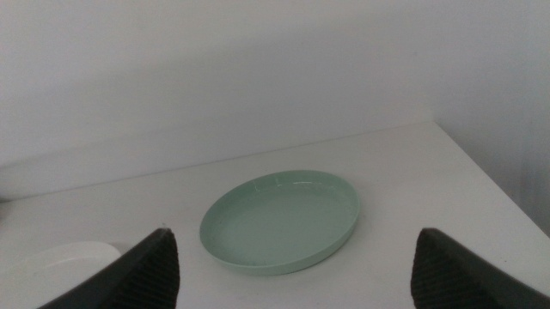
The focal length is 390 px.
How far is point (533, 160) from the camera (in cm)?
61.0
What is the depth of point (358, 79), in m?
0.595
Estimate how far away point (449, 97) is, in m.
0.605
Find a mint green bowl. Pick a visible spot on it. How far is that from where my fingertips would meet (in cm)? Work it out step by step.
Where the fingertips would meet: at (293, 261), depth ≈ 11.9 cm
Mint green bowl: at (279, 222), depth ≈ 45.1 cm
Ahead = object depth - fingertip depth = 45.1 - 11.9 = 33.2 cm
Right of the fingertips ≈ 0.5 cm
Down from the fingertips ≈ 4.5 cm
Total distance = sqrt(ahead^2 + right^2 + down^2) = sqrt(33.2^2 + 0.5^2 + 4.5^2) = 33.5 cm
